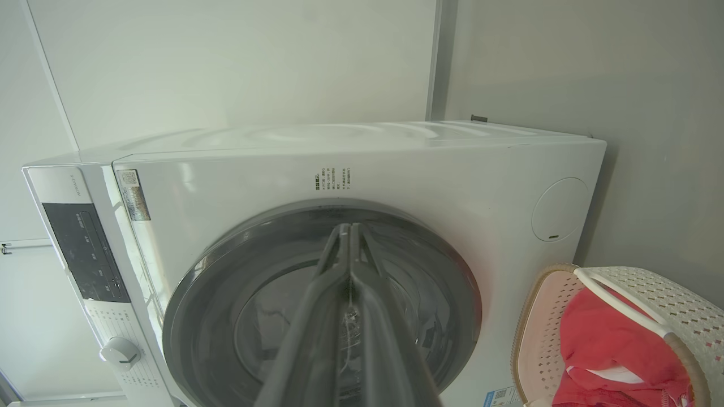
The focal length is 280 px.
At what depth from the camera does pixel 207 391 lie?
1.447ft

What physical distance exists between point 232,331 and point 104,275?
21.0 cm

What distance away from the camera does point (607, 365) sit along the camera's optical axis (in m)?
0.347

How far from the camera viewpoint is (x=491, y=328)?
527mm

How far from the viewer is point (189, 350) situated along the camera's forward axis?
403 mm

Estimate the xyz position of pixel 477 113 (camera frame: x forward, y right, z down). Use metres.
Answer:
(0.836, 0.347, -0.334)

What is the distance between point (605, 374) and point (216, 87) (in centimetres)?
108.8

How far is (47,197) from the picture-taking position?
357 millimetres

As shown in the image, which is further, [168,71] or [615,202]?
[168,71]

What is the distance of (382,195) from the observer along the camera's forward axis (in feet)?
1.303

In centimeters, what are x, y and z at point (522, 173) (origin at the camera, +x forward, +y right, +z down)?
(42.4, 24.5, -7.7)

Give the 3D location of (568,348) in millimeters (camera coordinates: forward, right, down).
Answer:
(413, 312, 189)

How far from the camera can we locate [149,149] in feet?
1.268

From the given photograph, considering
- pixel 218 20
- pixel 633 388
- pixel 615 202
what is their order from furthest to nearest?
1. pixel 218 20
2. pixel 615 202
3. pixel 633 388

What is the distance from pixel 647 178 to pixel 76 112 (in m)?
1.364

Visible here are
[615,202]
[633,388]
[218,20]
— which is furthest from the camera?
[218,20]

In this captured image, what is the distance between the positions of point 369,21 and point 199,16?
1.569ft

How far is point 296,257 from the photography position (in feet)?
1.285

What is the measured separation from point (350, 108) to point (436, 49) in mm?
335

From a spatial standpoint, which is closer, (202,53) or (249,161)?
(249,161)

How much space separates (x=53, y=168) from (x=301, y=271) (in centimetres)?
34.3

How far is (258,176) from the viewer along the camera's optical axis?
0.363 m

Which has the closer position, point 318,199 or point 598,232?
point 318,199
